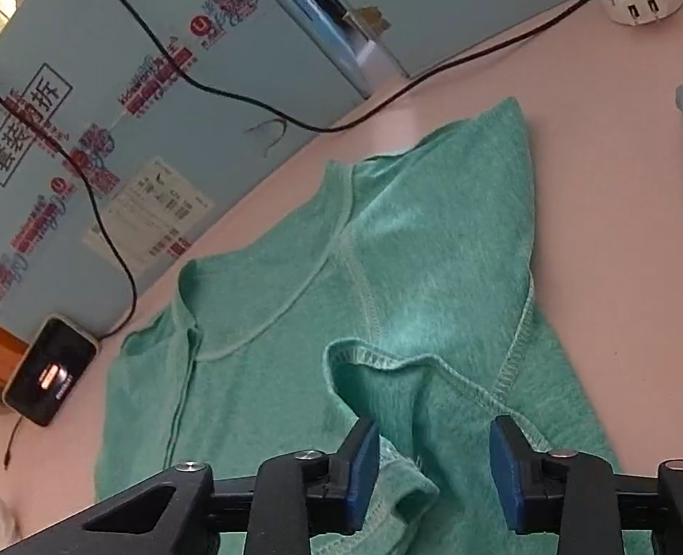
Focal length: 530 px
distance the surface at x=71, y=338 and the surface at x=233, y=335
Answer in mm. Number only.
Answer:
290
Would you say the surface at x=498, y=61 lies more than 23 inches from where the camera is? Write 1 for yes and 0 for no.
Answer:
0
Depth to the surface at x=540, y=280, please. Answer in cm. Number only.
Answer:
22
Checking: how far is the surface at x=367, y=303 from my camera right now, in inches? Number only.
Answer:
11
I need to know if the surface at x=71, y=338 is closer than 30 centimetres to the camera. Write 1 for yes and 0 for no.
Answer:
0
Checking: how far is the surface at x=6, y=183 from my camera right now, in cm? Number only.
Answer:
43
